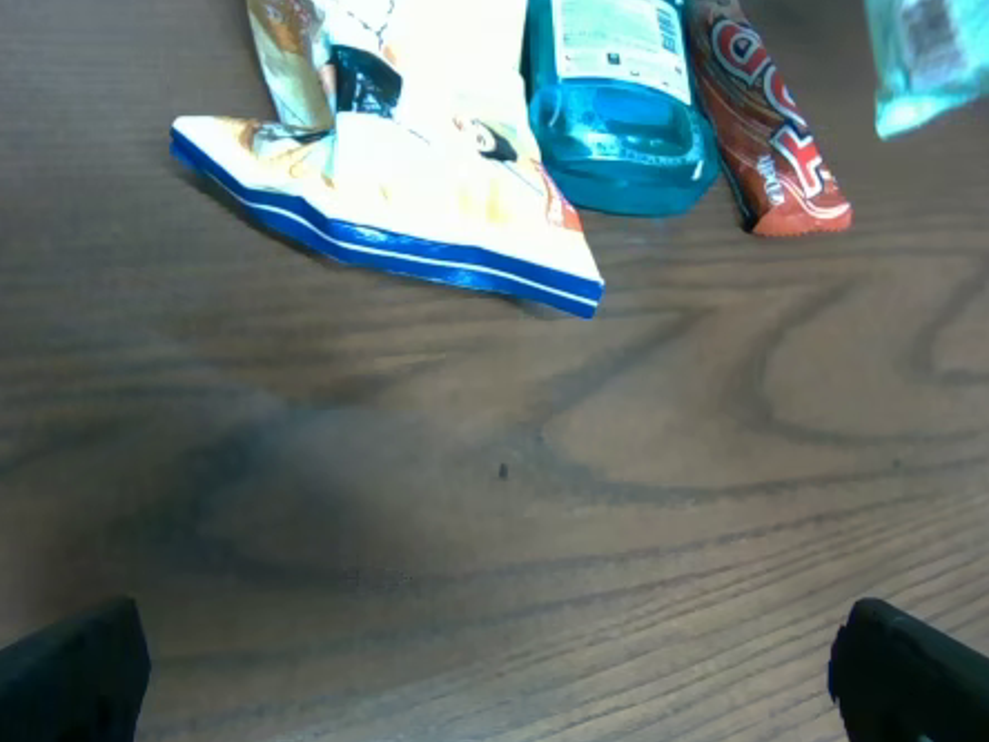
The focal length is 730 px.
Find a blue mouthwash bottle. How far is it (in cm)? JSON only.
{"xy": [622, 128], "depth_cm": 27.3}
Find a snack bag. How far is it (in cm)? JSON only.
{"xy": [395, 179], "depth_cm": 20.0}
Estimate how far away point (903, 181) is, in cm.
35.8
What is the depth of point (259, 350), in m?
0.231
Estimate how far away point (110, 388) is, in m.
0.214
